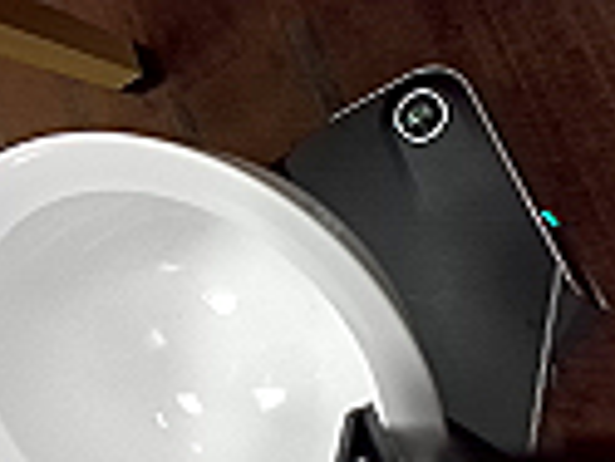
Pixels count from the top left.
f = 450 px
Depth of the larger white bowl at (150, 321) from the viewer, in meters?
0.168
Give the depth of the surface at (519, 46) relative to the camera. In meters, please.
0.650
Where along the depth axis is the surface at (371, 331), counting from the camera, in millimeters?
128
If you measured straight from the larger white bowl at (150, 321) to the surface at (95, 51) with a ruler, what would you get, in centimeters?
81.2
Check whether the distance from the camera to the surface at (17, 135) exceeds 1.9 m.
No
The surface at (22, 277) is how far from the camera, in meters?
0.154
